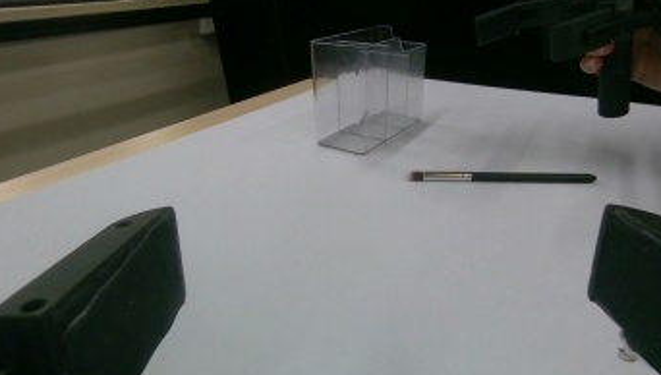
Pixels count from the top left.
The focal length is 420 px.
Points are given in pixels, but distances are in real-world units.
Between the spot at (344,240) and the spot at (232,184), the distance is 5 inches.
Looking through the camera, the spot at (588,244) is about 11 inches away.
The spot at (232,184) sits 14 inches from the camera.
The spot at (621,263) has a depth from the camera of 3 inches.
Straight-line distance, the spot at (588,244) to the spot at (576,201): 2 inches.
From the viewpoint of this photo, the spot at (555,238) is 11 inches away.
